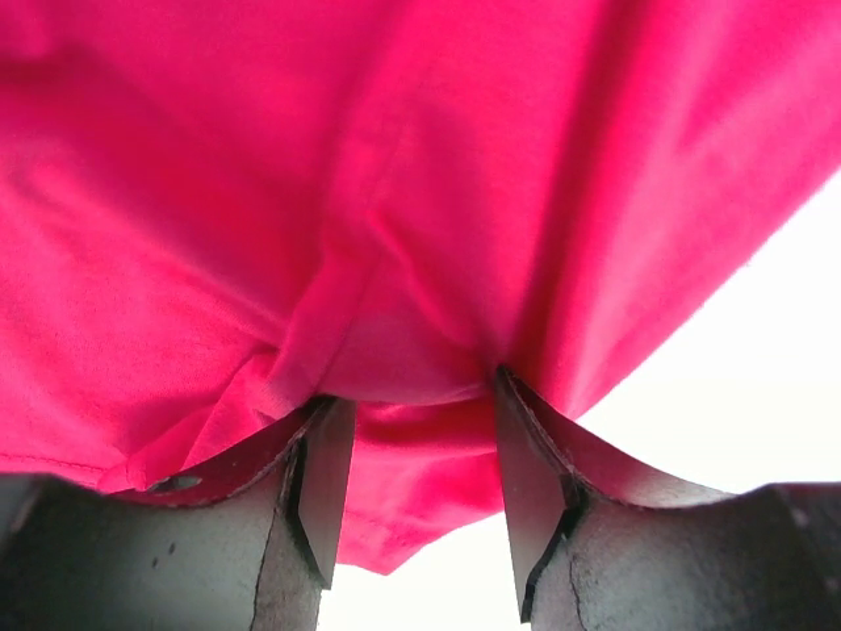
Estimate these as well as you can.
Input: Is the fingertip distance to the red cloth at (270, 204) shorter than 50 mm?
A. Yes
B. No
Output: B
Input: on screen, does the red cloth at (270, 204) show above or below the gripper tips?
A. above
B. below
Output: A
